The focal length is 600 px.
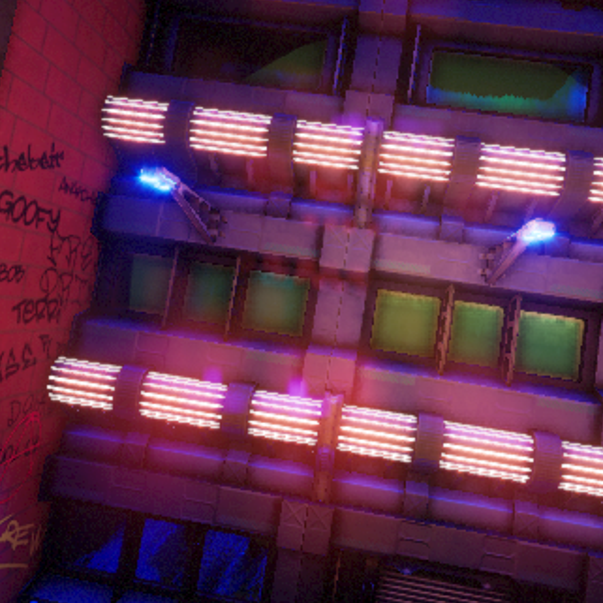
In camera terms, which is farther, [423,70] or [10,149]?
[423,70]

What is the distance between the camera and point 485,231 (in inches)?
413

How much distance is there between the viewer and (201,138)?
10.4 metres

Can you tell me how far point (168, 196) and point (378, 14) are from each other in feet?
16.8

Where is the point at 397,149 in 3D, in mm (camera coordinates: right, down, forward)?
(1646, -2601, 9892)

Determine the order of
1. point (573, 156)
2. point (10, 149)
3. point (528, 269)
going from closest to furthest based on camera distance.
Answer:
point (10, 149) → point (573, 156) → point (528, 269)

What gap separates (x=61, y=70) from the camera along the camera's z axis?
9087mm

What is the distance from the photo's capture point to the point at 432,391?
10.3m

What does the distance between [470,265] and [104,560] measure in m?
8.49

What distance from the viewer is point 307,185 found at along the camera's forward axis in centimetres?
1106

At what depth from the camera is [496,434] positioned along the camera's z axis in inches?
382

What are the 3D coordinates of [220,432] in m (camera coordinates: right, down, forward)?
(-1.39, 2.28, 11.06)

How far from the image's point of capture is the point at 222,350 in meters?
10.7

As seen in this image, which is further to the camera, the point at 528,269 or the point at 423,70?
the point at 423,70

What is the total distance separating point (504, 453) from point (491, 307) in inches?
104

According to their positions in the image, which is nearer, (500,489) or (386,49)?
(500,489)

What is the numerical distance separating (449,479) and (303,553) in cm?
284

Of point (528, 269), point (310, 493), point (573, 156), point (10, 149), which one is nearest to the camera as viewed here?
point (10, 149)

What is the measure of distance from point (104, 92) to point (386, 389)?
7146 mm

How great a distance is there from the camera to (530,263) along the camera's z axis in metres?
10.1

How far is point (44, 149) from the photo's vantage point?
9.07 metres

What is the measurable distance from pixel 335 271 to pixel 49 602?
744 cm

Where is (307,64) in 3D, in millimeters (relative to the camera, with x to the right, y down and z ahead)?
(138, -4666, 11384)
